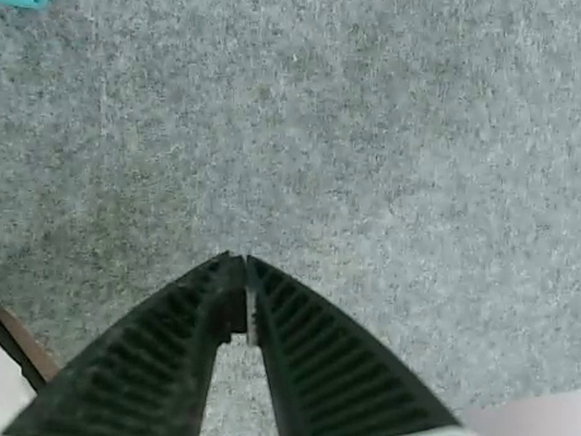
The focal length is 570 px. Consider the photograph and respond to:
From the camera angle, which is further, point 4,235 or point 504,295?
point 504,295

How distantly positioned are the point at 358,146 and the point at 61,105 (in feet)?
0.467

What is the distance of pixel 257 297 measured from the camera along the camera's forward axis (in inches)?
4.86

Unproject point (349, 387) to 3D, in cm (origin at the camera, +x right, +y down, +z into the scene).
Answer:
(1.0, 2.7, 9.5)

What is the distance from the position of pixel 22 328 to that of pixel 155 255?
0.205ft

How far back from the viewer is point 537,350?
37.0 centimetres

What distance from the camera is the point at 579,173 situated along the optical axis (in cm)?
35.8

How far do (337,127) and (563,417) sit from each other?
37.3 cm

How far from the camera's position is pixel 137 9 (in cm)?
23.9

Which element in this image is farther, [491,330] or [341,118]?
[491,330]

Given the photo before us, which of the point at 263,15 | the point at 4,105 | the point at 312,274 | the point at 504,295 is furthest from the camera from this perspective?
the point at 504,295

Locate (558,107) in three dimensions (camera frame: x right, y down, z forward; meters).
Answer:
(0.158, -0.065, 0.341)

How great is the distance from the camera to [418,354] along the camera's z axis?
335 millimetres

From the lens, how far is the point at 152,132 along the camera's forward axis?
25.1 centimetres

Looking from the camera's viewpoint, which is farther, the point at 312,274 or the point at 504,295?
the point at 504,295

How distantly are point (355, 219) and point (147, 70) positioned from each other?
0.420ft

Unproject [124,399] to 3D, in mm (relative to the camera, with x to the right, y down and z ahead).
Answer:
(-26, 28, 90)

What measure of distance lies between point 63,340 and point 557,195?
0.288m

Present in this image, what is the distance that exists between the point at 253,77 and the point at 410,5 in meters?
0.092

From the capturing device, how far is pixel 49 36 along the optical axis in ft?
0.748

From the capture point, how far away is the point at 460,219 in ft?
1.076

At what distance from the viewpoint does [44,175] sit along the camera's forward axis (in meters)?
0.237

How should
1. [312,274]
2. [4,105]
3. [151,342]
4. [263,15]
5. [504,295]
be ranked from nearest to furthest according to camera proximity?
[151,342] → [4,105] → [263,15] → [312,274] → [504,295]
